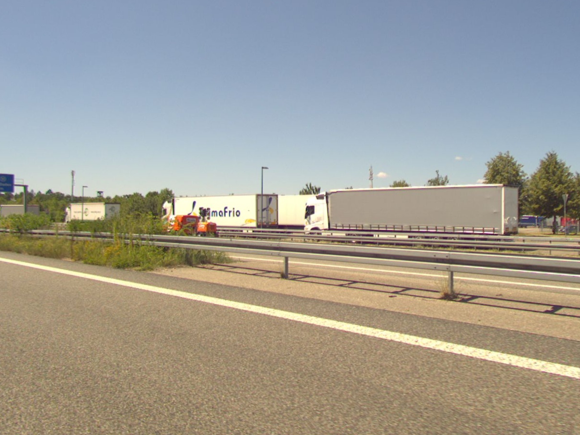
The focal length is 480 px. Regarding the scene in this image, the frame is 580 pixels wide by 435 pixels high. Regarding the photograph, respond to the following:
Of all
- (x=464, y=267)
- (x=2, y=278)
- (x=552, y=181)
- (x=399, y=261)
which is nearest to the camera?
(x=464, y=267)

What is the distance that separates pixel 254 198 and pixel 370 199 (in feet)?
40.8

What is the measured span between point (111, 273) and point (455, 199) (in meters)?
23.7

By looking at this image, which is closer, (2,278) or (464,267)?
(464,267)

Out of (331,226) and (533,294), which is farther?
(331,226)

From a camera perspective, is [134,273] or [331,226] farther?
[331,226]

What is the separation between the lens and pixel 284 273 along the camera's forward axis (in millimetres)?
11677

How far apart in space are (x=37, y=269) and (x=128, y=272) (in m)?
3.09

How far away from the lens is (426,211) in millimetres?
31534

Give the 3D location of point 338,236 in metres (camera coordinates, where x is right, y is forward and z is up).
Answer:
(3.83, 36.84, -1.41)

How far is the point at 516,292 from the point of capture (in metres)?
8.63

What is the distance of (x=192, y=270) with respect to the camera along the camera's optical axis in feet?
41.5

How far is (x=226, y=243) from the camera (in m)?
11.8

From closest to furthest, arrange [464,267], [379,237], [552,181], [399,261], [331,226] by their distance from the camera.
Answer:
1. [464,267]
2. [399,261]
3. [379,237]
4. [331,226]
5. [552,181]

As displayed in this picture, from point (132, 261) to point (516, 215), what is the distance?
978 inches

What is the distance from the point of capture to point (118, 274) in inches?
462

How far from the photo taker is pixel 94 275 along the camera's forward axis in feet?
38.2

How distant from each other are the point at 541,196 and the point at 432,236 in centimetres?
2365

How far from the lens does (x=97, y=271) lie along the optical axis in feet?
40.2

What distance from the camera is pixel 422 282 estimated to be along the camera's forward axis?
10.1 m

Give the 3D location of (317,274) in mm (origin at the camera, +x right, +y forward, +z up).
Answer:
(665, 11431, -1317)

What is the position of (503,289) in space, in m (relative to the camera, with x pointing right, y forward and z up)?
(4.08, 8.95, -1.34)

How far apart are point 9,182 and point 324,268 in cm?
8385
